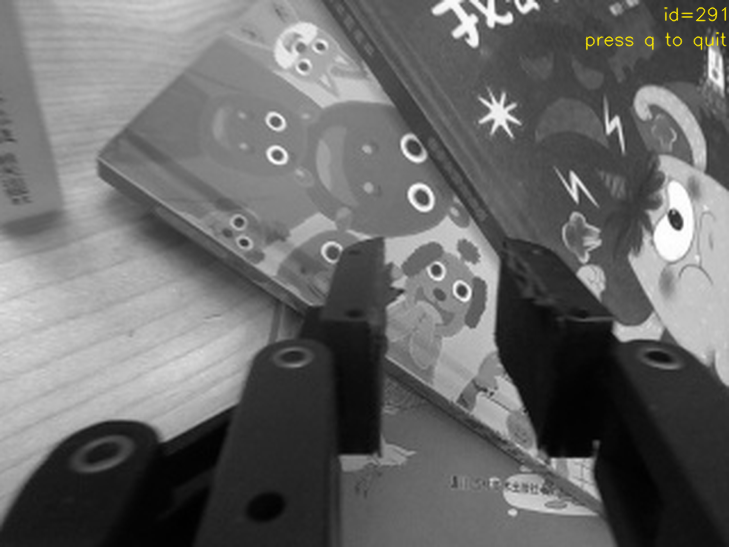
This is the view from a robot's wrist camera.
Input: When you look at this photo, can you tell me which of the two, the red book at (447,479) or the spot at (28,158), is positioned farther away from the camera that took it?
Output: The red book at (447,479).
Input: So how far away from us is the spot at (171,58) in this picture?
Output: 5.9 inches.
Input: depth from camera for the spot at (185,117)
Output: 4.9 inches.
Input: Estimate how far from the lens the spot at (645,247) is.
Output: 6.6 inches.
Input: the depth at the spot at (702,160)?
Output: 7.6 inches.
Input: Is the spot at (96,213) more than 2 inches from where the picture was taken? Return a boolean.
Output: True
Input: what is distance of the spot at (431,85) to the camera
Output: 5.8 inches.
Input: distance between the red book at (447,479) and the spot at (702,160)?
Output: 6.5 inches.
